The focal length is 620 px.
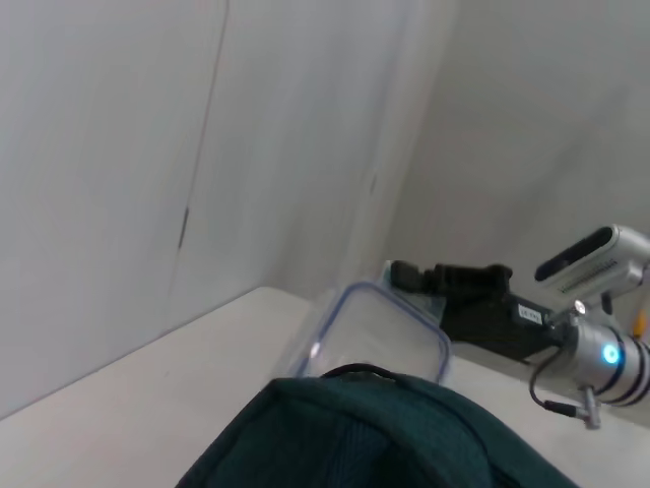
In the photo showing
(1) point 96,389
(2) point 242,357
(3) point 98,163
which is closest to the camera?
(3) point 98,163

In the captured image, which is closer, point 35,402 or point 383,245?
point 35,402

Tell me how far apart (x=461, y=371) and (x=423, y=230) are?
2.788ft

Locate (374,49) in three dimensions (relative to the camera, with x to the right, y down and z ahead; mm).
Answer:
(88, -309, 973)

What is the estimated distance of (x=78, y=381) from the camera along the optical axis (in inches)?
21.16

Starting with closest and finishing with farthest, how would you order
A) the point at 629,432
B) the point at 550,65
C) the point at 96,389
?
the point at 96,389
the point at 629,432
the point at 550,65

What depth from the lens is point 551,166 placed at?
1502 mm

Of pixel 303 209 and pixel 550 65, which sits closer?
pixel 303 209

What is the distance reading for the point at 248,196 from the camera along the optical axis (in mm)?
729

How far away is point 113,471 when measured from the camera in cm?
44.3

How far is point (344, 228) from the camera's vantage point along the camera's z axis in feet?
3.901

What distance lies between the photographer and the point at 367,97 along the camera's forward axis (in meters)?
1.027

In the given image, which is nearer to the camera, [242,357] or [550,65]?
[242,357]

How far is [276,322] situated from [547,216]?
984mm

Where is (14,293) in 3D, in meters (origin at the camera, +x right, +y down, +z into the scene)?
(-0.208, 0.032, 0.428)

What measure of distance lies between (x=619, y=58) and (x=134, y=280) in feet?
4.245

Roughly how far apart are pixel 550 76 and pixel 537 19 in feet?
0.440

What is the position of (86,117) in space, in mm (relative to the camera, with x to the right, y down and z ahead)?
(-160, -90, 433)

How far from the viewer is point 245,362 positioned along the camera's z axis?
654 millimetres

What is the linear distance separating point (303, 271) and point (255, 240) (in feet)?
0.840

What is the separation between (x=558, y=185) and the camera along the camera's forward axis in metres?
1.506

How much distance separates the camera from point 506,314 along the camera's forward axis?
1.559 ft

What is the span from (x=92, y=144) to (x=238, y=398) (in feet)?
0.881
